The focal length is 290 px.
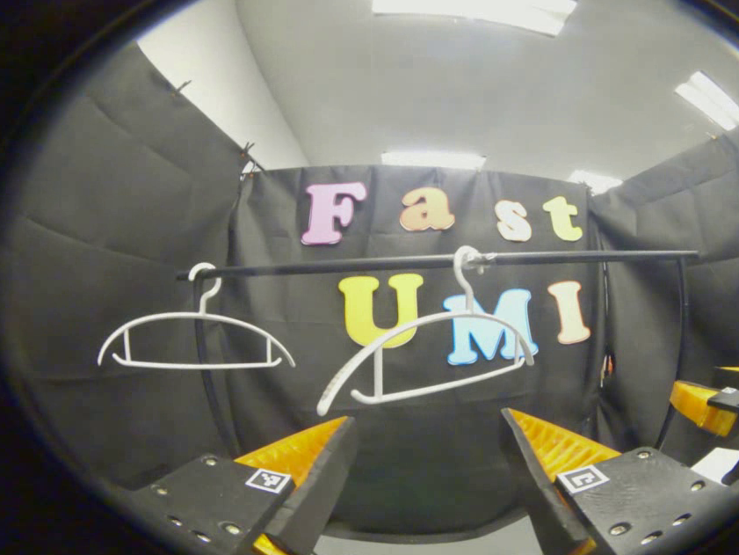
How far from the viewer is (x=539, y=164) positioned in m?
2.76

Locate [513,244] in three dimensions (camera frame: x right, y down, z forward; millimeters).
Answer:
(620, -164, 1095)

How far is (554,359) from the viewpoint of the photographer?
91.6cm

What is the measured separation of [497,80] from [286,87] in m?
2.02

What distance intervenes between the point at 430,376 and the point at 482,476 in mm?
536

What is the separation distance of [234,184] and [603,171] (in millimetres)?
4045

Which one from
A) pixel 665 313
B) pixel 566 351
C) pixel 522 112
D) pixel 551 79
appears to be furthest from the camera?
pixel 522 112

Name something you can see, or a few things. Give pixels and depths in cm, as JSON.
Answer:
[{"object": "rail", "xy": [437, 261], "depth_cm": 38.9}]

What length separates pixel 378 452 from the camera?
86.2 centimetres

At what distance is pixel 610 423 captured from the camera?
726 millimetres

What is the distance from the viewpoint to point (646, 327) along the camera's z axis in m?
0.68

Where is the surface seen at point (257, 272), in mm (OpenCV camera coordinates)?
(-183, -9, 434)

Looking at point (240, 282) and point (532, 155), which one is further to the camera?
point (532, 155)

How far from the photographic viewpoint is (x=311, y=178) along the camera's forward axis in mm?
1307

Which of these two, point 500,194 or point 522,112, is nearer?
point 500,194

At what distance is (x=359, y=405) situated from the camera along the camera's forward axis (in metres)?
0.94

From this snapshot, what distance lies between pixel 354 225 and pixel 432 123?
2.20 metres

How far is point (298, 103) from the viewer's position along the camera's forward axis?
2330mm
